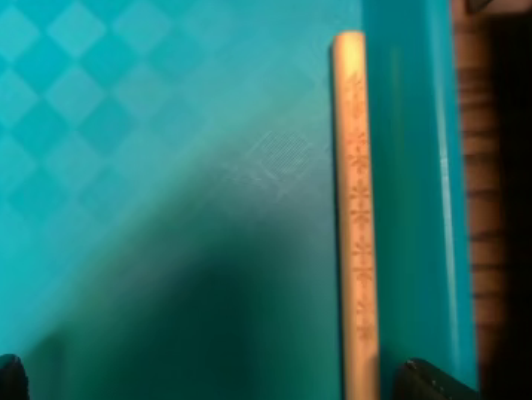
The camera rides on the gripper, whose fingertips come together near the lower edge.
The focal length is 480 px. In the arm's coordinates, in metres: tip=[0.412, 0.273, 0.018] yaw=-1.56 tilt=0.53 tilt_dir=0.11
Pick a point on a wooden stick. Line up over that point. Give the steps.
Wooden stick: pixel (354, 173)
Spot straight below the gripper: (213, 361)
Offset right in the image ≈ 0.032 m
Offset up in the image ≈ 0.045 m
Image right, in the arm's axes = (cos(yaw), sin(yaw)) = (cos(-1.56), sin(-1.56)) = (0.011, -1.000)
Image up, in the arm's axes = (-sin(yaw), cos(yaw)) = (1.000, 0.011)
Move = offset right × image right + offset up × image up = 0.032 × (0.011, -1.000) + 0.045 × (1.000, 0.011) = (0.045, -0.032) m
Goal = tip + move = (0.412, 0.273) + (0.045, -0.032) = (0.457, 0.241) m
Length of the move = √(0.045² + (-0.032)²) = 0.055 m
Lined up before the move (within 0.02 m)? 0.055 ≥ 0.02, so no
